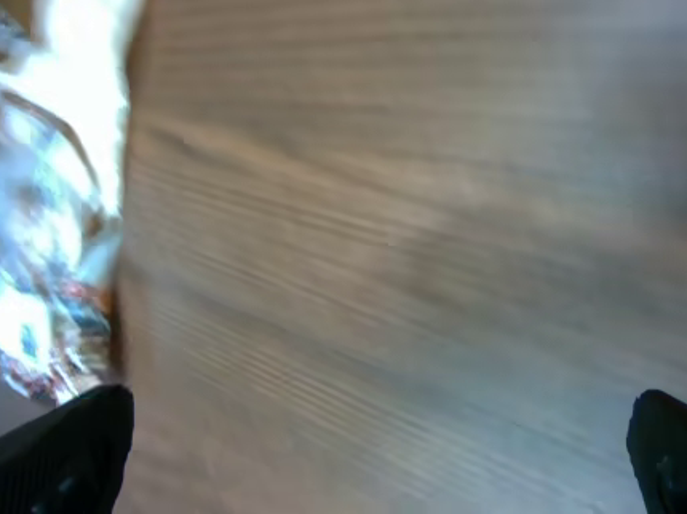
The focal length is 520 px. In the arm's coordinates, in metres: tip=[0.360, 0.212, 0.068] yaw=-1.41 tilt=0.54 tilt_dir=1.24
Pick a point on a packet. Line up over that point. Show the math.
Packet: pixel (34, 0)
Where the gripper would land: (496, 299)
Offset right in the image ≈ -0.206 m
Offset up in the image ≈ 0.106 m
Image right, in the arm's axes = (cos(yaw), sin(yaw)) = (cos(-1.41), sin(-1.41)) = (0.160, -0.987)
Image up, in the arm's axes = (-sin(yaw), cos(yaw)) = (0.987, 0.160)
Move = offset right · image right + offset up · image up = -0.206 · (0.160, -0.987) + 0.106 · (0.987, 0.160) = (0.072, 0.220) m
Goal = tip + move = (0.360, 0.212) + (0.072, 0.220) = (0.432, 0.432) m
Length of the move = √(0.072² + 0.220²) = 0.231 m
Lined up before moving (within 0.02 m)? 0.231 ≥ 0.02, so no
